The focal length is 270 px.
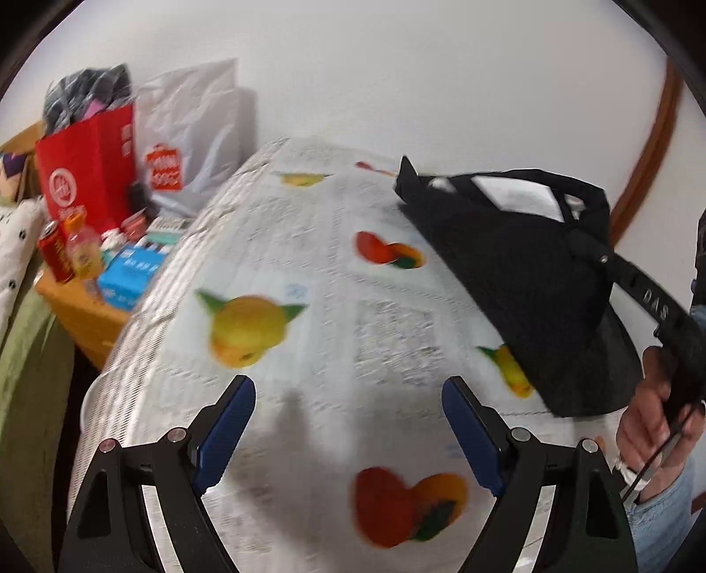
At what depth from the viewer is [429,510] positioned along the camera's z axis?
0.128m

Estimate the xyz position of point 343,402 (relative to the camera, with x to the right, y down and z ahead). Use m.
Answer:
(-0.004, 0.063, 0.166)

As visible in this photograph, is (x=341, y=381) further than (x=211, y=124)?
No

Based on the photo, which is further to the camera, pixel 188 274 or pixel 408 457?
pixel 188 274

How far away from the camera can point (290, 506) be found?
116 mm

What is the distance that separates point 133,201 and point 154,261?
8.55 inches

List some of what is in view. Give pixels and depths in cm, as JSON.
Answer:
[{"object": "fruit-print bed cover", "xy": [318, 273], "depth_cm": 23.5}]

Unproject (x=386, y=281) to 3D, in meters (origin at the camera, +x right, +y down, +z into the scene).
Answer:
(0.034, -0.021, 0.251)

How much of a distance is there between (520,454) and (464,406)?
32 mm

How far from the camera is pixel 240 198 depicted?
28.5 centimetres

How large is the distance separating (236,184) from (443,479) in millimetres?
376

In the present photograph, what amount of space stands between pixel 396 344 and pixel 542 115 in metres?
0.626

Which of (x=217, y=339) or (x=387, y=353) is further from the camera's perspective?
(x=387, y=353)

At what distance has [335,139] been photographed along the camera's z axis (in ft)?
1.601

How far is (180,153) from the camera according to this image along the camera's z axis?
1.201 ft

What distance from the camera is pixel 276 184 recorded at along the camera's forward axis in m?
0.321

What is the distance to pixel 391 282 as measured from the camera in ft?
0.830

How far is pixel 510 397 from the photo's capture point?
19.9 centimetres
